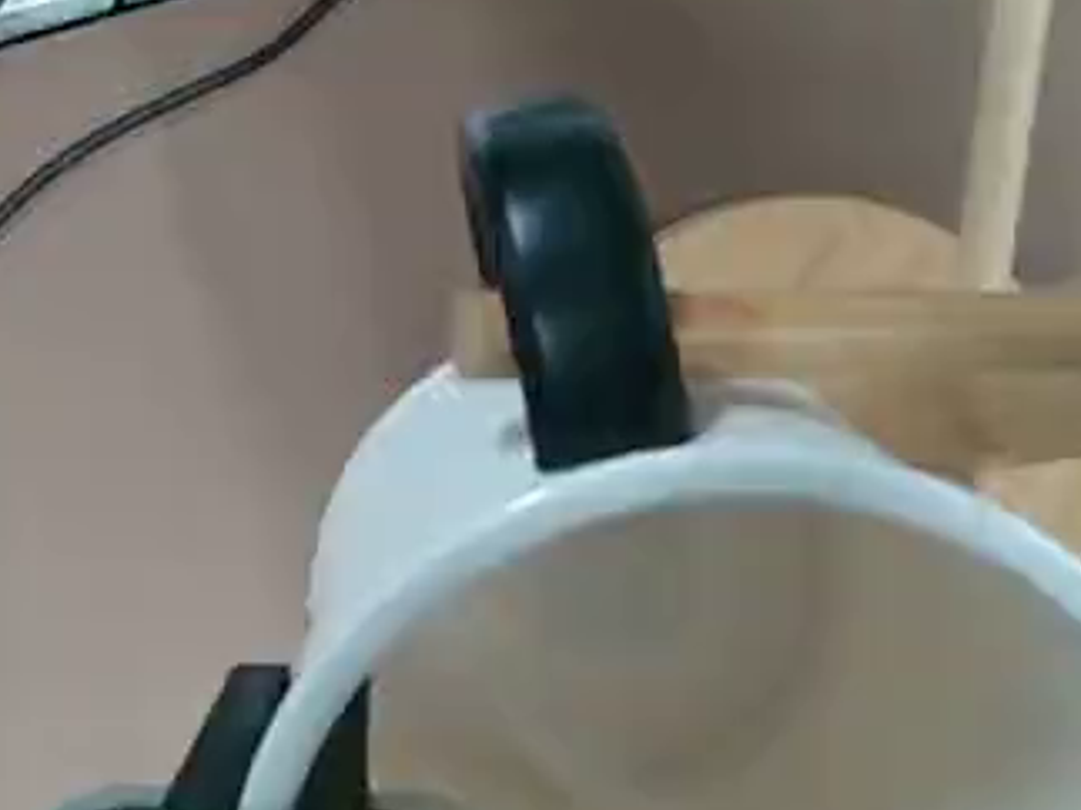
Report the depth value at the black handle at (563, 232).
about 0.122 metres
Tell me how long the black handle at (563, 232) is, end to end.
about 0.036 metres
open gripper how much for the black handle at (563, 232)?
about 0.015 metres
